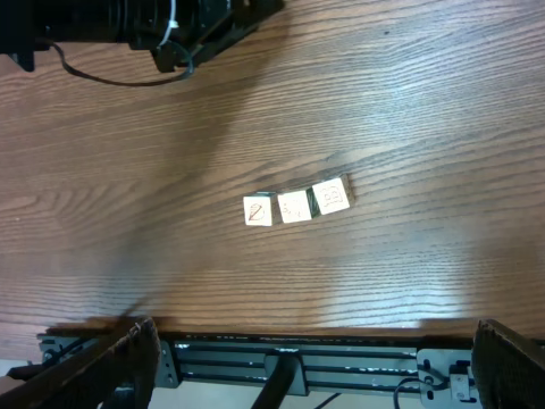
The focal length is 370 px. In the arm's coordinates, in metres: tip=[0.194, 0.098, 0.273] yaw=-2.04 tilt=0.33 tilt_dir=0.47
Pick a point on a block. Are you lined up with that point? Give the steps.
Block: pixel (333, 192)
Going straight down, the gripper lands at: (393, 174)
Gap right in the picture: about -0.055 m
Gap up in the picture: about -0.016 m
Picture right, in the arm's axes = (cos(yaw), sin(yaw)) = (cos(-2.04), sin(-2.04)) = (-0.452, -0.892)
Picture up, in the arm's axes = (-sin(yaw), cos(yaw)) = (0.892, -0.452)
Move = gap right * picture right + gap up * picture up = -0.055 * (-0.452, -0.892) + (-0.016) * (0.892, -0.452) = (0.011, 0.056) m
Target = tip + move = (0.194, 0.098) + (0.011, 0.056) = (0.205, 0.154) m
Distance to move = sqrt(0.011^2 + 0.056^2) = 0.057 m
Lined up (within 0.02 m)? 0.057 >= 0.02, so no
